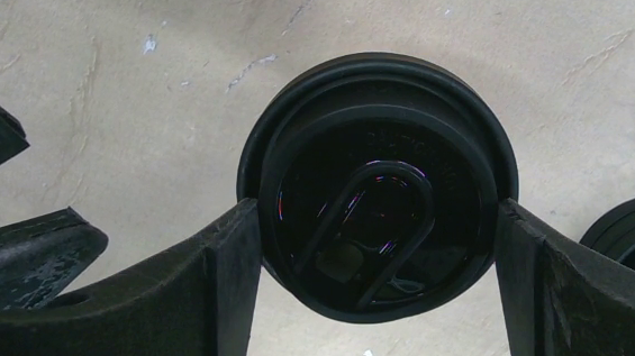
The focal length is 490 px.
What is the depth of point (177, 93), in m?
0.235
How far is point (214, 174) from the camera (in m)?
0.251
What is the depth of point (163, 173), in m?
0.248
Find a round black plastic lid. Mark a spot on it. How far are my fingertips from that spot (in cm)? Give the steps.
Where the fingertips would meet: pixel (379, 209), depth ~ 15.0 cm
Round black plastic lid: pixel (380, 171), depth ~ 13.7 cm
Ahead = object depth - fingertip depth = 13.7 - 15.0 = -1.3 cm
Right of the fingertips ~ 0.0 cm
Down from the fingertips ~ -1.2 cm
Distance = sqrt(ahead**2 + right**2 + down**2) = sqrt((-1.3)**2 + 0.0**2 + (-1.2)**2) = 1.8 cm
